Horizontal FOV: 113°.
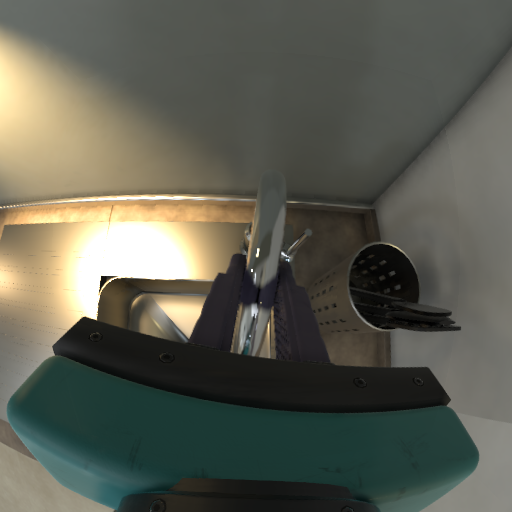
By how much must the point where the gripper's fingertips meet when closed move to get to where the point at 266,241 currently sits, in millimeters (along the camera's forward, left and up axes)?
(-40, -4, 22)

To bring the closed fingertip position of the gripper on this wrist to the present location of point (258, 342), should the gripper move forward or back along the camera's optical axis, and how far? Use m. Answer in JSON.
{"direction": "back", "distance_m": 0.032}

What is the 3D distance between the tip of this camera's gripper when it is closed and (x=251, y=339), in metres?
0.058

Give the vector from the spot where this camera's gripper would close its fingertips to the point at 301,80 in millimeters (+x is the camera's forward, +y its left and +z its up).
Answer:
(34, -48, 209)

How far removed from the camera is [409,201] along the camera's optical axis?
0.385m

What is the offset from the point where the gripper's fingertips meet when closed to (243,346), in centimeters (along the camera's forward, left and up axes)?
(-3.2, 1.2, -5.2)

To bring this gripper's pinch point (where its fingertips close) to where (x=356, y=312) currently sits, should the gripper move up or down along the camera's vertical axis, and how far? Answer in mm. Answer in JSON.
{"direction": "down", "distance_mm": 54}

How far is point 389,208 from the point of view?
45.0 cm

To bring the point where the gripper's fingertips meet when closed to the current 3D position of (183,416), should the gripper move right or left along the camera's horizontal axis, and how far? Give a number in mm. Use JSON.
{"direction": "left", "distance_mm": 19}

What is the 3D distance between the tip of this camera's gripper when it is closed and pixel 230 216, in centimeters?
31.0

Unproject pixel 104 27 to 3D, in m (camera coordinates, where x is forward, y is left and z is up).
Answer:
(0.153, 0.149, 0.225)

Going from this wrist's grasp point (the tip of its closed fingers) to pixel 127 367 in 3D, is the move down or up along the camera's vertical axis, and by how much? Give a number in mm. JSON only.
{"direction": "down", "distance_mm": 18}

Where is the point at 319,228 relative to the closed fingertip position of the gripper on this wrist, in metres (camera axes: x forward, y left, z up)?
(0.302, -0.125, 0.068)

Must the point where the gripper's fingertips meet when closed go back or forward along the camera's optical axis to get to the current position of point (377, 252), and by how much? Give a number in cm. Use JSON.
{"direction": "forward", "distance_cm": 13.6}

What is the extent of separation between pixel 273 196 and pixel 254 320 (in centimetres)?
8.8

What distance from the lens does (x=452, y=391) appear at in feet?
0.811

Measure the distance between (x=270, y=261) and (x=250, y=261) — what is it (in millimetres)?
13

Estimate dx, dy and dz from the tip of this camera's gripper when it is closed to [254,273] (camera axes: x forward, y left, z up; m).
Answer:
(-0.043, 0.004, 0.001)

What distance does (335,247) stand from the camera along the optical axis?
0.501 m
